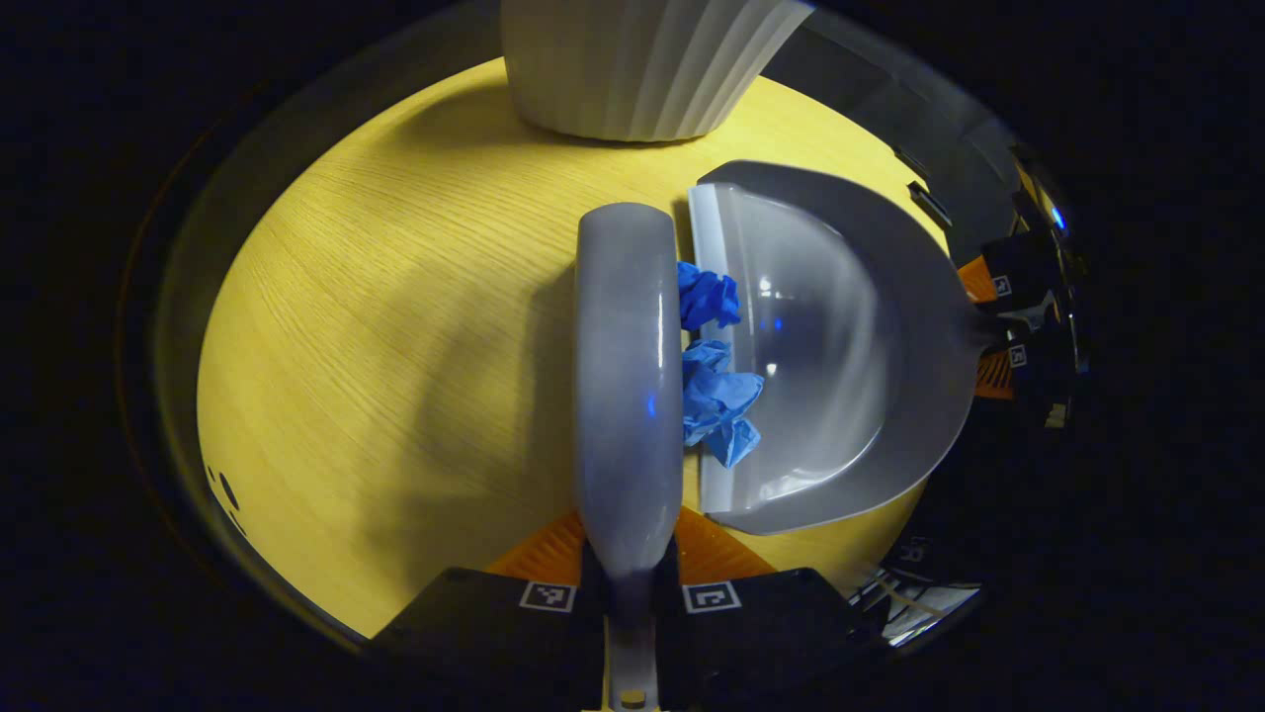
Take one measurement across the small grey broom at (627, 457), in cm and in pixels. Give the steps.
Real span ~ 3.7 cm
Edge pixels: (575, 457), (681, 457)
Span in pixels = 681 - 575 = 106 px
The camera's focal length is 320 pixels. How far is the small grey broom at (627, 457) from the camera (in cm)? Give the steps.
Distance from the camera = focal length * real span / span in pixels = 320 * 3.7 / 106 = 11.2 cm
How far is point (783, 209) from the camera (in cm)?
18.5
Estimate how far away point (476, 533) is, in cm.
13.5
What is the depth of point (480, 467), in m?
0.141
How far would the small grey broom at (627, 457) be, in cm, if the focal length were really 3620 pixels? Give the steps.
Distance from the camera = focal length * real span / span in pixels = 3620 * 3.7 / 106 = 126.4 cm
